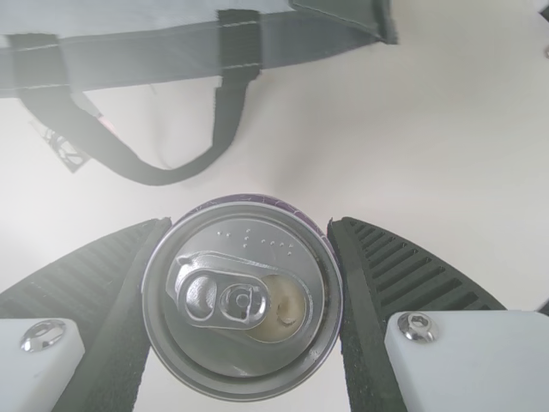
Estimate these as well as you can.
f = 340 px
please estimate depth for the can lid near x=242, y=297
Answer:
Roughly 8.7 cm.
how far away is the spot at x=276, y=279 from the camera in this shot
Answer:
9.1 cm, roughly.
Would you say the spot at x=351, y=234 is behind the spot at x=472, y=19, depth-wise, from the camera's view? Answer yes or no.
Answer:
No
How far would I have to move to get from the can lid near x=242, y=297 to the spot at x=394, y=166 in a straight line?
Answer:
~26.2 cm
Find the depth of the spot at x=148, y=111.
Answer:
32.4 cm from the camera.
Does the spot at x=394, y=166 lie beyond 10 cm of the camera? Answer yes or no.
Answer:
Yes
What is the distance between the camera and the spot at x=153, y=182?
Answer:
It's about 31.6 cm away.
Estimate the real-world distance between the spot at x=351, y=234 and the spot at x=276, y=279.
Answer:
approx 2.9 cm
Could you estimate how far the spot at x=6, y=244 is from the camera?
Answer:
I'd say 32.1 cm.
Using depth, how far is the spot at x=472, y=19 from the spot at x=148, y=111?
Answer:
I get 32.1 cm.
